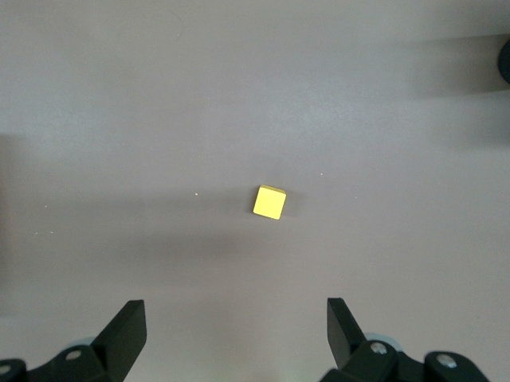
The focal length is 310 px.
Query: Are the gripper fingertips closer than 0.2 m to the yellow block?
Result: no
